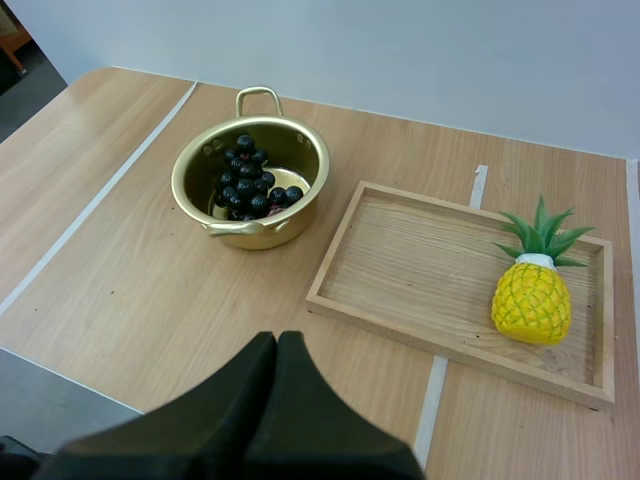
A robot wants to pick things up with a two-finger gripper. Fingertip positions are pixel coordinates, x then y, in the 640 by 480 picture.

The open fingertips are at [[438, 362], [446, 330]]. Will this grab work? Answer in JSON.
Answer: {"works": true}

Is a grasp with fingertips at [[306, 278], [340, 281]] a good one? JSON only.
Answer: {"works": true}

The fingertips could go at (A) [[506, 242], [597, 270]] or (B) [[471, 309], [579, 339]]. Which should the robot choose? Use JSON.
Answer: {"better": "A", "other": "off_balance"}

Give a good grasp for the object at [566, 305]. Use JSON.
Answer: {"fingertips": [[477, 269], [579, 292]]}

